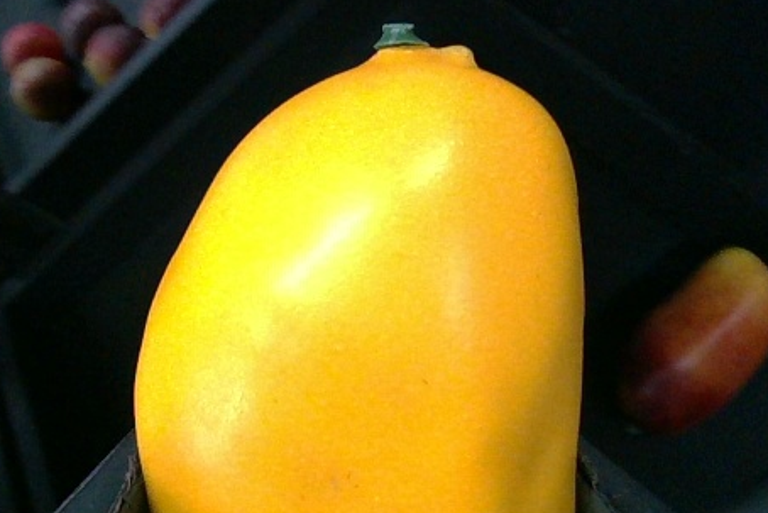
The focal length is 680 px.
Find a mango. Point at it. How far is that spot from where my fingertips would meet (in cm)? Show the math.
Where the fingertips would meet: at (352, 450), depth ≈ 10.0 cm
Mango: at (367, 344), depth ≈ 7.1 cm
Ahead = object depth − fingertip depth = 7.1 − 10.0 = -2.9 cm
Right of the fingertips ≈ -0.1 cm
Down from the fingertips ≈ -1.8 cm
Total distance = √(ahead² + right² + down²) = √((-2.9)² + (-0.1)² + (-1.8)²) = 3.4 cm
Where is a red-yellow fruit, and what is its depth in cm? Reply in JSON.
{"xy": [704, 339], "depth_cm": 40.0}
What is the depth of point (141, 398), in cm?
8.5
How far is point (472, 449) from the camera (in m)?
0.07
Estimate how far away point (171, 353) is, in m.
0.08
